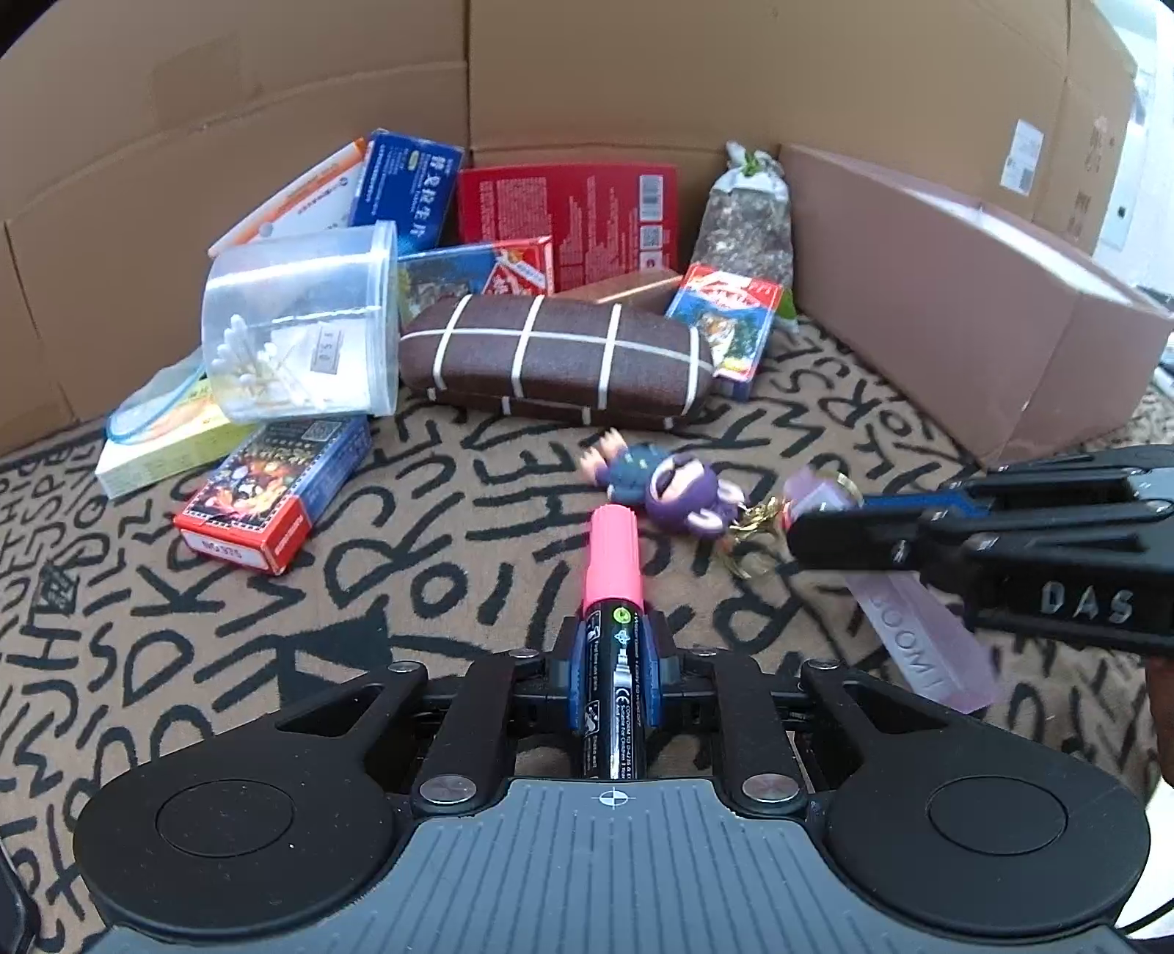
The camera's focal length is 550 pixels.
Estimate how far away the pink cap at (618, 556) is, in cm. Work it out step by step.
Real span ≈ 1.5 cm
Opposite edges: (588, 556), (638, 556)
Apparent span = 638 − 588 = 50 px
Distance = focal length × real span / apparent span = 550 × 1.5 / 50 = 16.5 cm
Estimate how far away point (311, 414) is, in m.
0.22
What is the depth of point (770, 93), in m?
0.31
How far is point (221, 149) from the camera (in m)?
0.21
